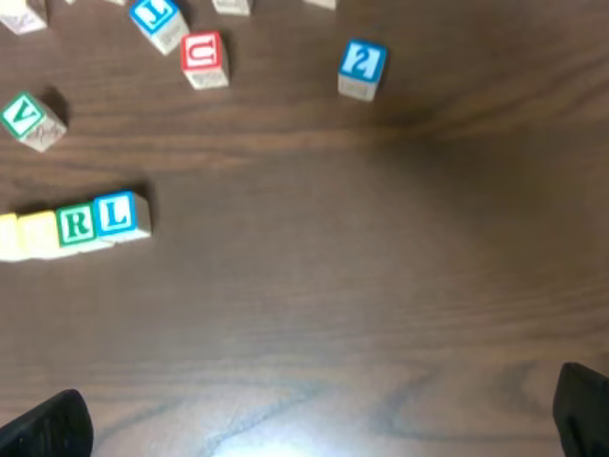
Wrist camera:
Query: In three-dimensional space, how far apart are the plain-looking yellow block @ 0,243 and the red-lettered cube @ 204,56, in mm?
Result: 209 millimetres
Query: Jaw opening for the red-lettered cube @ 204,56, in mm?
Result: 35 millimetres
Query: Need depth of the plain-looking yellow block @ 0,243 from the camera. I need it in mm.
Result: 341 millimetres
